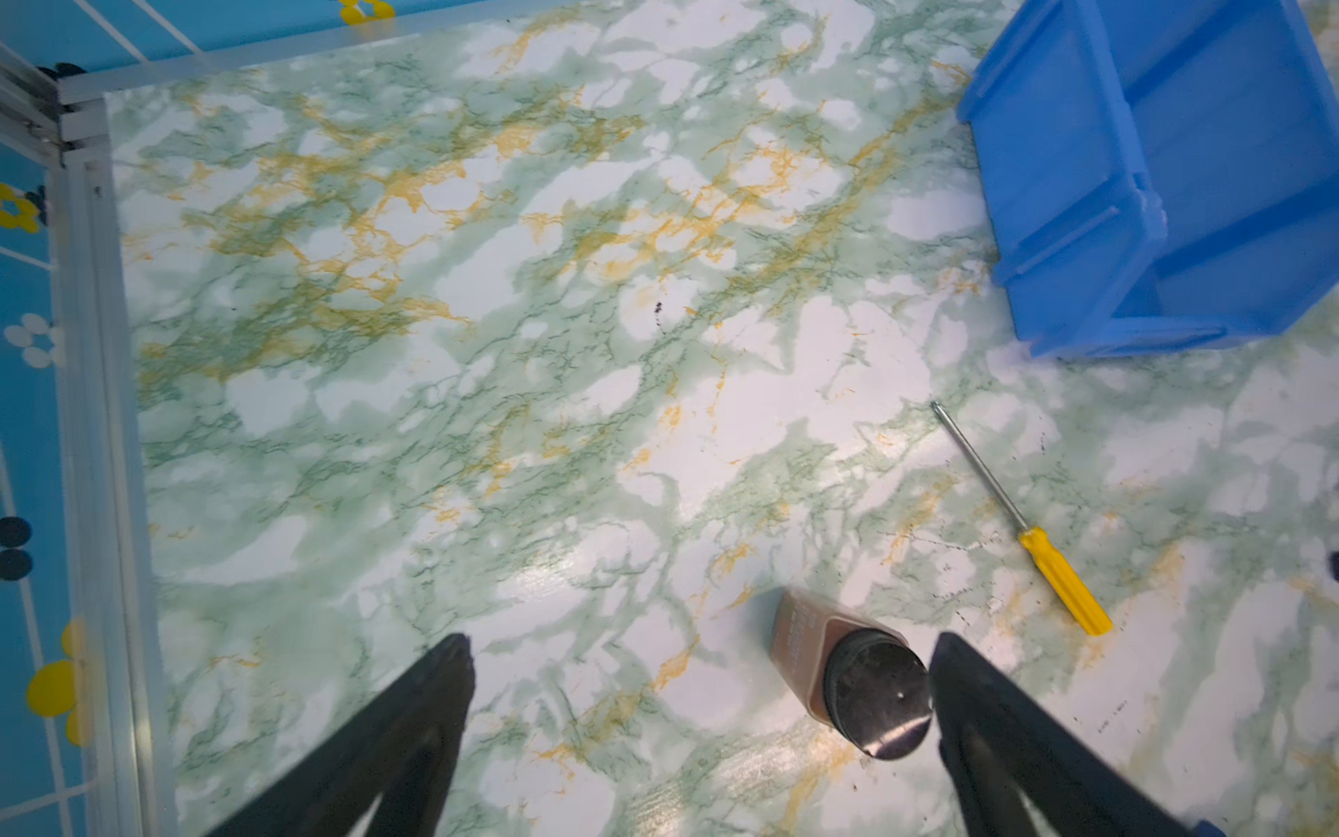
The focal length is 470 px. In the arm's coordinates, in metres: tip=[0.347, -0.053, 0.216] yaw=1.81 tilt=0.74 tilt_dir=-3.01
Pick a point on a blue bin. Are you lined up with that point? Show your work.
Blue bin: pixel (1130, 168)
Going straight down, the gripper lands at: (653, 575)
Offset right in the image ≈ 0.252 m
Offset up in the image ≈ 0.203 m
Image right, in the arm's axes = (cos(yaw), sin(yaw)) = (cos(1.81), sin(1.81)) = (-0.237, 0.972)
Image up, in the arm's axes = (-sin(yaw), cos(yaw)) = (-0.972, -0.237)
Move = offset right * image right + offset up * image up = 0.252 * (-0.237, 0.972) + 0.203 * (-0.972, -0.237) = (-0.257, 0.197) m
Target = tip + move = (0.347, -0.053) + (-0.257, 0.197) = (0.090, 0.144) m
Distance to move = sqrt((-0.257)^2 + 0.197^2) = 0.324 m
Lined up (within 0.02 m)? 0.324 >= 0.02, so no
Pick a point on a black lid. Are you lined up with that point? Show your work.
Black lid: pixel (854, 666)
Going straight down, the gripper lands at: (653, 575)
Offset right in the image ≈ 0.080 m
Offset up in the image ≈ -0.027 m
Image right, in the arm's axes = (cos(yaw), sin(yaw)) = (cos(1.81), sin(1.81)) = (-0.237, 0.972)
Image up, in the arm's axes = (-sin(yaw), cos(yaw)) = (-0.972, -0.237)
Move = offset right * image right + offset up * image up = 0.080 * (-0.237, 0.972) + (-0.027) * (-0.972, -0.237) = (0.007, 0.084) m
Target = tip + move = (0.347, -0.053) + (0.007, 0.084) = (0.354, 0.031) m
Distance to move = sqrt(0.007^2 + 0.084^2) = 0.084 m
Lined up (within 0.02 m)? 0.084 >= 0.02, so no
